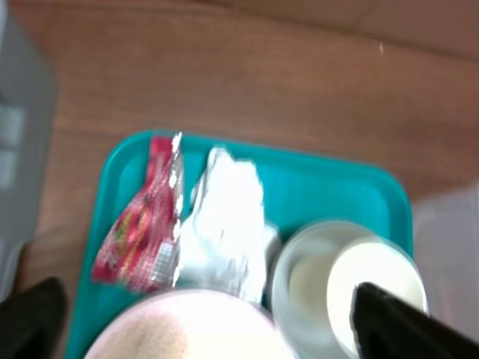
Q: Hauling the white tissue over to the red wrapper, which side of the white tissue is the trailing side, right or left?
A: Right
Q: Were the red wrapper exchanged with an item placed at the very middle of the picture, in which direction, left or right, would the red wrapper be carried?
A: Right
